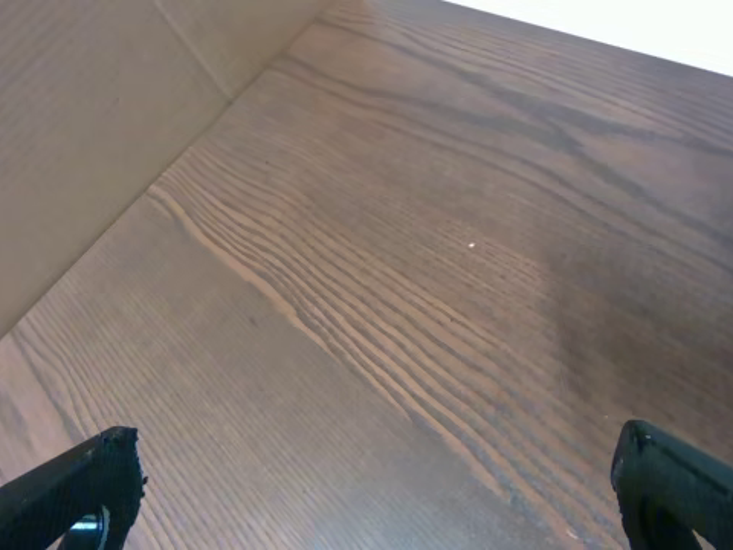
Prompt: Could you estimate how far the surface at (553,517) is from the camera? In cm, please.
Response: Approximately 28.1 cm

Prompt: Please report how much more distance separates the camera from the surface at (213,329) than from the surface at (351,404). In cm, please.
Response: Approximately 6.7 cm

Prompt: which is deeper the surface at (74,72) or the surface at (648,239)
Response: The surface at (74,72)

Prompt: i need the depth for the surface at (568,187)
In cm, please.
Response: Approximately 37.3 cm

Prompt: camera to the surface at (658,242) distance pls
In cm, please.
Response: Approximately 33.3 cm

